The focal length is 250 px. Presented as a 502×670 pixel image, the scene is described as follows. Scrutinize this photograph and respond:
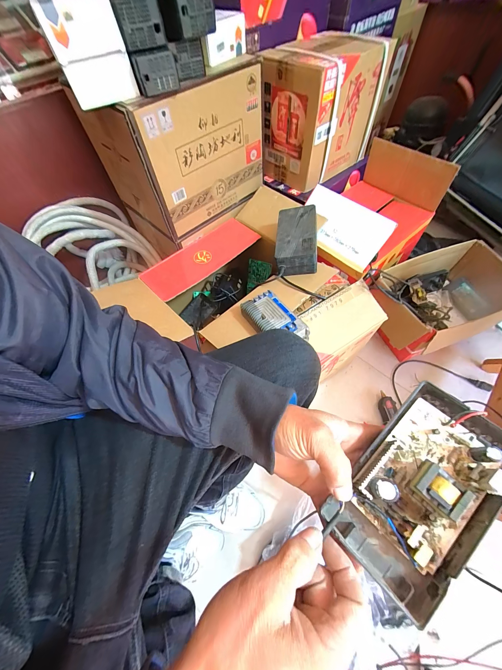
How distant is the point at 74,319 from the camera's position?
0.248m

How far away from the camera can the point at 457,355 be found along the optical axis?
0.823m

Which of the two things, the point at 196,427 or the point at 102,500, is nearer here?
the point at 196,427

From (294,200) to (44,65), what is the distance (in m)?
0.705

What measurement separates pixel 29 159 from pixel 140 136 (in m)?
0.471

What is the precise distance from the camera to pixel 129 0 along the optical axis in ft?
1.340

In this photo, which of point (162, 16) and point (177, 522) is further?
point (162, 16)

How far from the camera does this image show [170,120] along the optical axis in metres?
0.540

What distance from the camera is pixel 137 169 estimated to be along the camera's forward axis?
0.613 metres

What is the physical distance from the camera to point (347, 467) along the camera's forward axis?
21.4 centimetres

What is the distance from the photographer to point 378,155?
2.601 feet

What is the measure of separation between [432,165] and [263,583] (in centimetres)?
99.0

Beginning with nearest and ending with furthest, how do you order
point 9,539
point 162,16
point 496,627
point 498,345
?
point 9,539 → point 162,16 → point 496,627 → point 498,345

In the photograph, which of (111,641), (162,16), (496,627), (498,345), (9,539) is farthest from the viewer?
(498,345)

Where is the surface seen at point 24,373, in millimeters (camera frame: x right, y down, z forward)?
(-196, 34, 216)

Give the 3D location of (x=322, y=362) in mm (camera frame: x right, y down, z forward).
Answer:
(165, 64, 574)

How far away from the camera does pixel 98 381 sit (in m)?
0.261

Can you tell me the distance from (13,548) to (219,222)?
0.820 meters

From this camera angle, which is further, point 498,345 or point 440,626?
point 498,345

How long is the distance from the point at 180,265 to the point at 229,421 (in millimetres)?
591

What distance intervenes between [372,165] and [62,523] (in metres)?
1.130

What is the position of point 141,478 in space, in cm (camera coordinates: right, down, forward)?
(-13.1, 17.0, 29.7)

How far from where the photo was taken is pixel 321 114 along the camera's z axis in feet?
2.082
